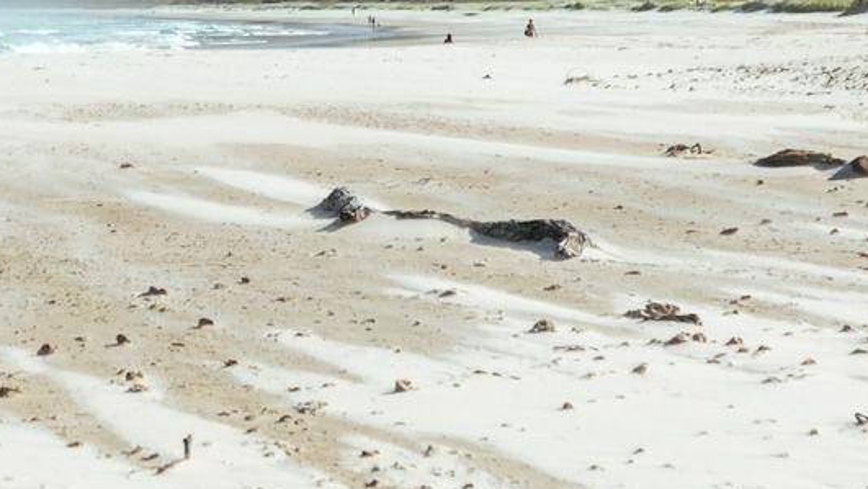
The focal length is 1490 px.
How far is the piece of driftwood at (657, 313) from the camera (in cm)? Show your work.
Edges: (622, 315), (701, 320)
Actual size: about 37.3 cm
Apparent size = sqrt((701 - 622)^2 + (320 - 315)^2) = 79 px
Depth = focal length * actual size / apparent size = 1490 * 37.3 / 79 = 703.5 cm
